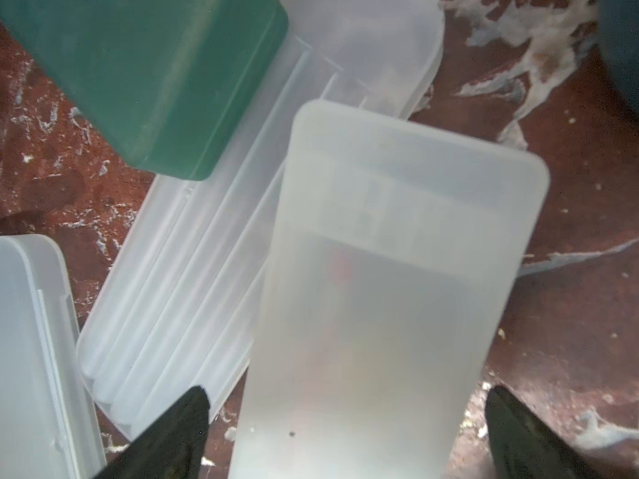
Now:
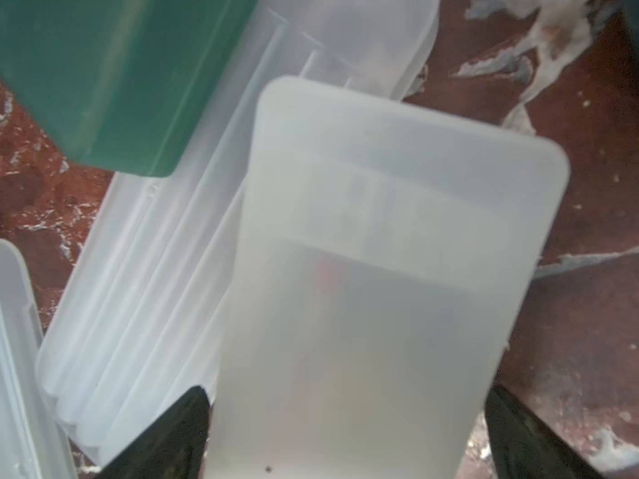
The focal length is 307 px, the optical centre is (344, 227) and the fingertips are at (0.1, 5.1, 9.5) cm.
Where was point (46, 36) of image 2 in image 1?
[109, 59]
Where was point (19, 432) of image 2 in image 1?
[56, 410]
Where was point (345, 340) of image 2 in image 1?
[361, 322]
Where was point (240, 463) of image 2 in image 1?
[269, 428]
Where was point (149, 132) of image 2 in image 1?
[195, 142]
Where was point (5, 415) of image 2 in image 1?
[44, 394]
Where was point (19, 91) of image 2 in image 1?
[84, 105]
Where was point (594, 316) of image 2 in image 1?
[579, 308]
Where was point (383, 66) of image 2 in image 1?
[394, 87]
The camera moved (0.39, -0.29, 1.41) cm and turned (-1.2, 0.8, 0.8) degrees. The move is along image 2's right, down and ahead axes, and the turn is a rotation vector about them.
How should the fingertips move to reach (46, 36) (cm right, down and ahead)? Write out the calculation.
Same point in image 1: (109, 59)
Lens distortion: small
With the camera's turn undone = (109, 59) rotated by (1.2, -0.8, -0.8) degrees = (97, 52)
Disparity in x = 97 − 46 = 51 px
Pixels from centre = 97 − 344 = -247 px
Depth = (focal length × move right − pixels from centre × move ahead) / disparity = (307 × 0.39 − (-247) × 1.41) / 51 = (119.73 − (-348.27)) / 51 = 468 / 51 = 9.2 cm
Right of the camera ≈ -8.9 cm
Down from the camera ≈ -5.3 cm
From the fingertips = (right, down, depth) − fingertips = (-8.9, -5.3, 9.2) − (0.1, 5.1, 9.5) = (-9.0, -10.4, -0.3) cm
Between the fingers? no
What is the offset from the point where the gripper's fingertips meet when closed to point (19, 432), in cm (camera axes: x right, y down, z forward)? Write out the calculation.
Same point in image 1: (56, 410)
Lens distortion: small
With the camera's turn undone = (56, 410) rotated by (1.2, -0.8, -0.8) degrees = (54, 408)
Disparity in x = 54 − 19 = 35 px
Pixels from centre = 54 − 344 = -290 px
Depth = (focal length × move right − pixels from centre × move ahead) / disparity = (307 × 0.39 − (-290) × 1.41) / 35 = (119.73 − (-408.9)) / 35 = 528.63 / 35 = 15.1 cm
Right of the camera ≈ -16.0 cm
Down from the camera ≈ 9.5 cm
From the fingertips = (right, down, depth) − fingertips = (-16.0, 9.5, 15.1) − (0.1, 5.1, 9.5) = (-16.1, 4.4, 5.6) cm
Between the fingers? no
